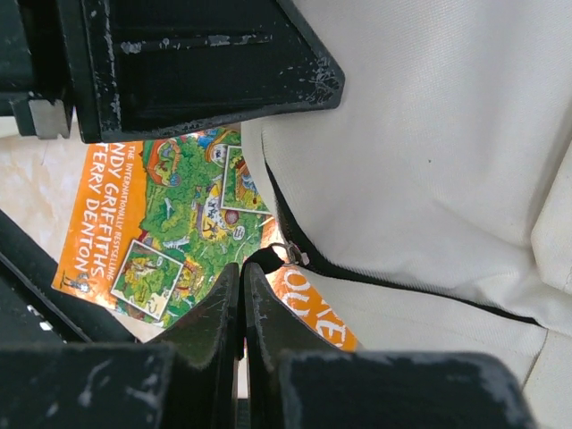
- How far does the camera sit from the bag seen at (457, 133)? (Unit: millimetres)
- 194 mm
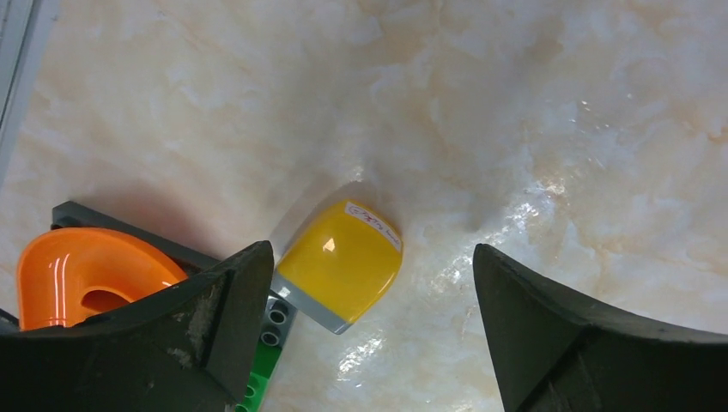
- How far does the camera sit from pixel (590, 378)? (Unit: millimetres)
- 69 mm
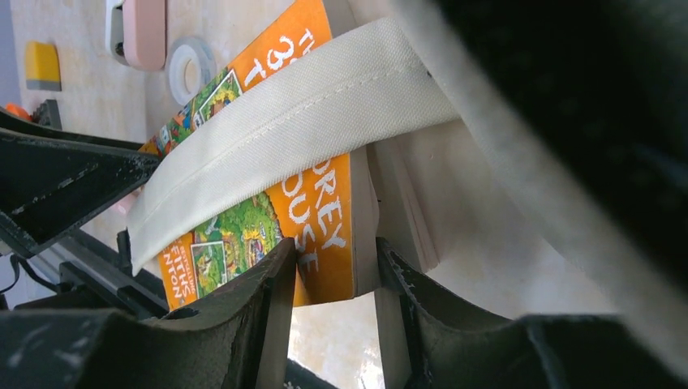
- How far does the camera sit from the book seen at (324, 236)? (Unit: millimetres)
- 135 mm
